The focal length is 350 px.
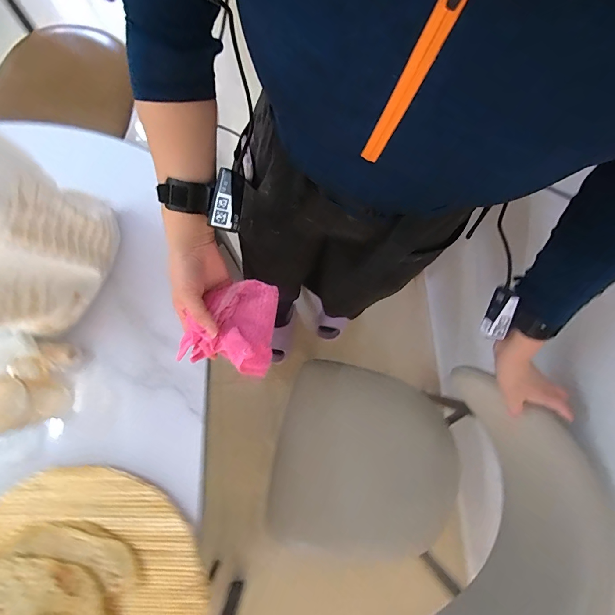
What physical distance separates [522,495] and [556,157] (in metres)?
0.65

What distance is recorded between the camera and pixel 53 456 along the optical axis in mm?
547

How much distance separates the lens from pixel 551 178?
0.23m

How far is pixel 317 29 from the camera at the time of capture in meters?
0.20

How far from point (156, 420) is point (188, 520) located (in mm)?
162

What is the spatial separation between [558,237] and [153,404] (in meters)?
0.65

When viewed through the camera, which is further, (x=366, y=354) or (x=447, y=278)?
(x=366, y=354)

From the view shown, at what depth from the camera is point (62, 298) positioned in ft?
1.72

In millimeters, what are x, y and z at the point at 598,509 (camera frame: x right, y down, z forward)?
(436, 304, 518)

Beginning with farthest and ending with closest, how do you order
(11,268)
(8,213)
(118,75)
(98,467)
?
1. (118,75)
2. (98,467)
3. (11,268)
4. (8,213)

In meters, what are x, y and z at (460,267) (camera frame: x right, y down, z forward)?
(0.464, -0.122, 1.047)

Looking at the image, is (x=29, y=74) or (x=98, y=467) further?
(x=29, y=74)

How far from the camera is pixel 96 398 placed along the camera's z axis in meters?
0.57

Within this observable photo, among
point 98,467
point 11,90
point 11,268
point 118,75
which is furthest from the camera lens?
point 118,75

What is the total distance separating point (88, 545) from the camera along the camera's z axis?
50.8 centimetres

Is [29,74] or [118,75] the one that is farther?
[118,75]

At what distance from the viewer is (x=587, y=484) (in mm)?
545

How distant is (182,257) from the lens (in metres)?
0.42

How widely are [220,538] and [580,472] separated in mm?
1118

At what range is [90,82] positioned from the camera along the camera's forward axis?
3.926 ft

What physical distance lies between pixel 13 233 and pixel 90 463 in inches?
14.32

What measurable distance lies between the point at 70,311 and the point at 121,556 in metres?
0.38

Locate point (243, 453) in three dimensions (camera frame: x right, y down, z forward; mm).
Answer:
(-251, 569, 1346)
